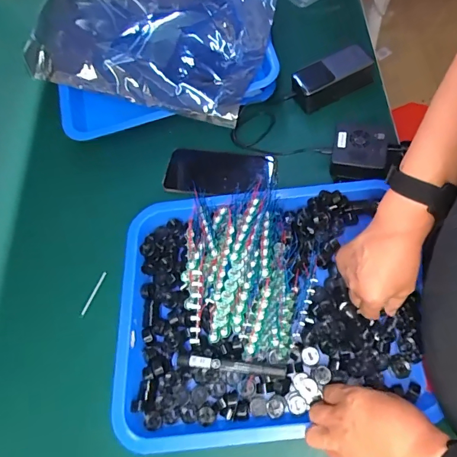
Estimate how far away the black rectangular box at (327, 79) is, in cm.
65.8
